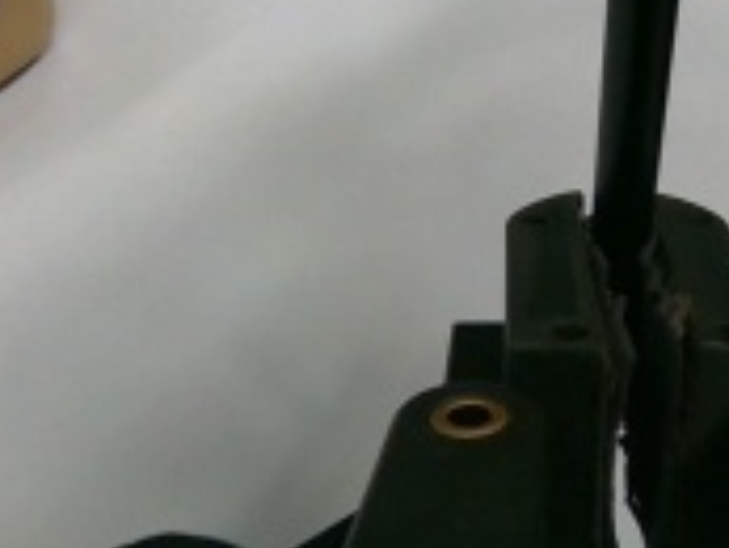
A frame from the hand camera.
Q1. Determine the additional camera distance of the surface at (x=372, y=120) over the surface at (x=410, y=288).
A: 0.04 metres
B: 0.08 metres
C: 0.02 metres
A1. A

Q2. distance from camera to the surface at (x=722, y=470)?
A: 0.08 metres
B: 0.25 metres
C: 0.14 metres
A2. A

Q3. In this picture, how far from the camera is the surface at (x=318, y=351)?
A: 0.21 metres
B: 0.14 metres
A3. A

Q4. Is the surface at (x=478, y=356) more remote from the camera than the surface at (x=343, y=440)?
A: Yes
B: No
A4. B

